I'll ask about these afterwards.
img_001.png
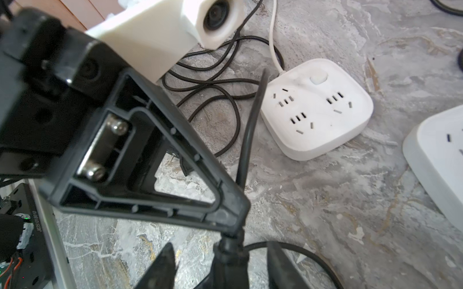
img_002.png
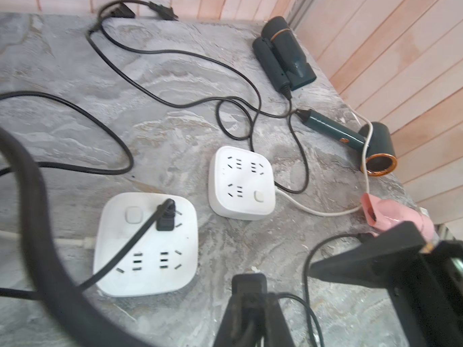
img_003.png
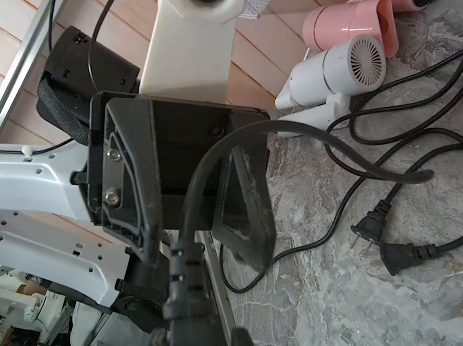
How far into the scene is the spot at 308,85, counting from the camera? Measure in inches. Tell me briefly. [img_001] Approximately 8.8 inches.
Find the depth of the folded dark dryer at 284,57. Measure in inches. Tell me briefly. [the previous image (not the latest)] The depth is 19.4 inches.
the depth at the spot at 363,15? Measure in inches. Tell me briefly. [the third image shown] 16.7 inches from the camera.
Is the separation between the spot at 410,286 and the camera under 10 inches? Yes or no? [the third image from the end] yes
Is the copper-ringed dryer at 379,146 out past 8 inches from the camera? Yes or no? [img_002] yes
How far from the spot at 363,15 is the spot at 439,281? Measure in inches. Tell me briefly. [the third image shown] About 12.2 inches.
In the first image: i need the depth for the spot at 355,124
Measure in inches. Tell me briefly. Close to 7.6 inches.
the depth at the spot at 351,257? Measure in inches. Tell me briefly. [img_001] About 6.9 inches from the camera.
